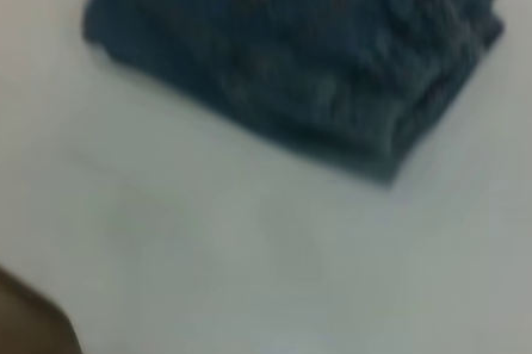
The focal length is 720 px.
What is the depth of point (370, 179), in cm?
53.1
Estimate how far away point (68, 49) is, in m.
0.555
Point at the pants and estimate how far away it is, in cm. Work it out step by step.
Position in the image: (308, 51)
Endpoints: (129, 66), (476, 66)
Apparent span = 476 - 129 = 347 px
Real span ~ 25.9 cm
Distance from the camera = focal length * real span / apparent span = 720 * 25.9 / 347 = 53.7 cm
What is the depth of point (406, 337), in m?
0.501
